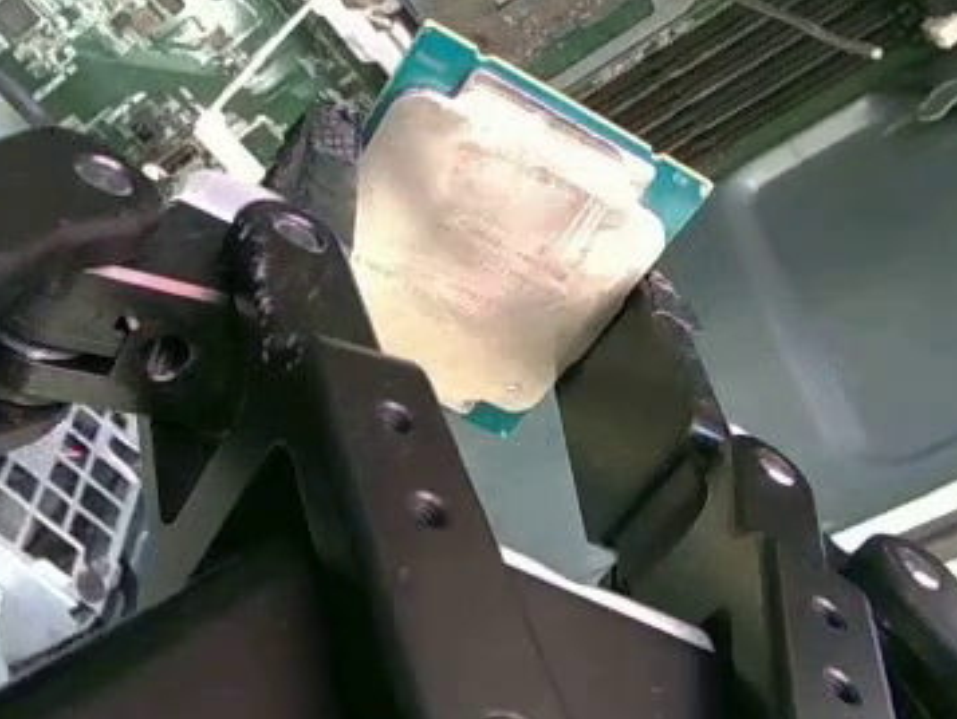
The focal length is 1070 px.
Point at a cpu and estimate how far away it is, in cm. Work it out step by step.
Pixel: (502, 221)
Endpoints: (359, 166), (612, 312)
Apparent size = sqrt((612 - 359)^2 + (312 - 166)^2) = 292 px
Actual size ≈ 4.1 cm
Distance = focal length * actual size / apparent size = 1070 * 4.1 / 292 = 15.0 cm
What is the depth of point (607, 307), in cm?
14.9
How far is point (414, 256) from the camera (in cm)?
14.5
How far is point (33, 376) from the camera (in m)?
0.099
